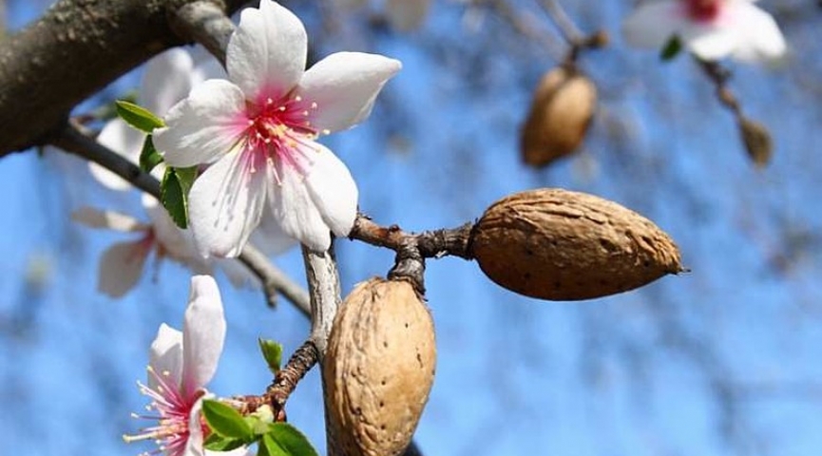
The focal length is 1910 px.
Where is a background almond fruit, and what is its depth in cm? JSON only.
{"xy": [558, 116], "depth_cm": 54.2}
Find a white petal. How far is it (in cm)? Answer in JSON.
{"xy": [201, 333], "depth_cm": 32.0}
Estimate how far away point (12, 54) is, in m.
0.379
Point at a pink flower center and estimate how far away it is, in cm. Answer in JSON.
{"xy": [280, 133], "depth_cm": 35.1}
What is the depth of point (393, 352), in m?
0.304
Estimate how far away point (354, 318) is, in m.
0.304
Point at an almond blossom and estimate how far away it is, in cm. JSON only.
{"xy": [158, 101], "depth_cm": 41.2}
